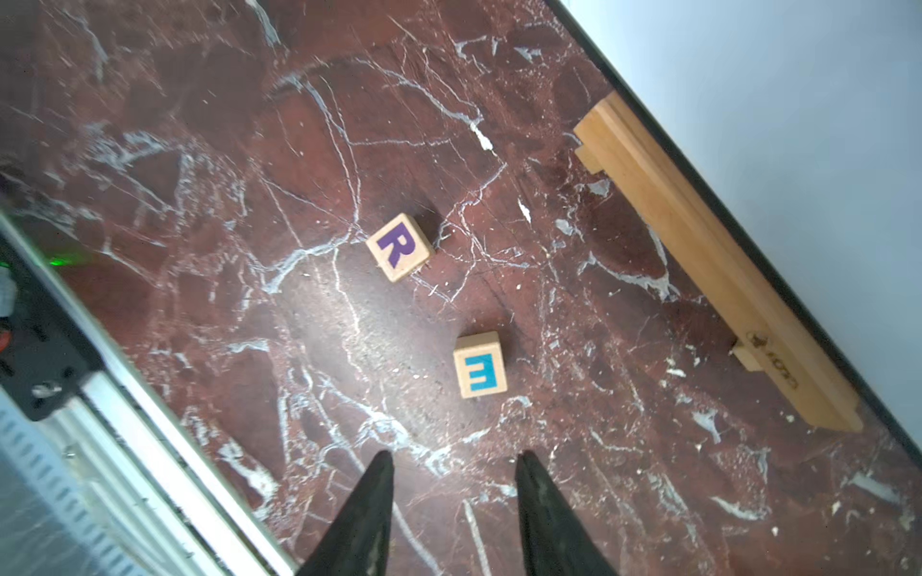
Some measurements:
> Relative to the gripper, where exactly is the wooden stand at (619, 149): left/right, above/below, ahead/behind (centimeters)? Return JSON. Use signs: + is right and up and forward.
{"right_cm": 7.7, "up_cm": 7.2, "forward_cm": 10.2}
